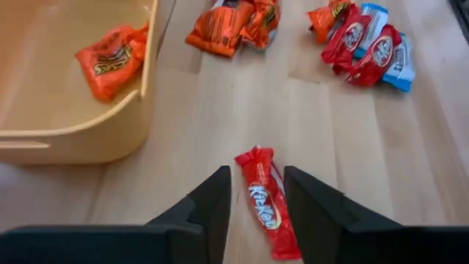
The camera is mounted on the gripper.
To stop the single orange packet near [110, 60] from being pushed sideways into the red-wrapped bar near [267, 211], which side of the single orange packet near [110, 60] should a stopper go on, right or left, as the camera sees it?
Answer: right
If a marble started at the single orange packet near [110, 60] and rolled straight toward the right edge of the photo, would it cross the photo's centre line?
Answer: yes
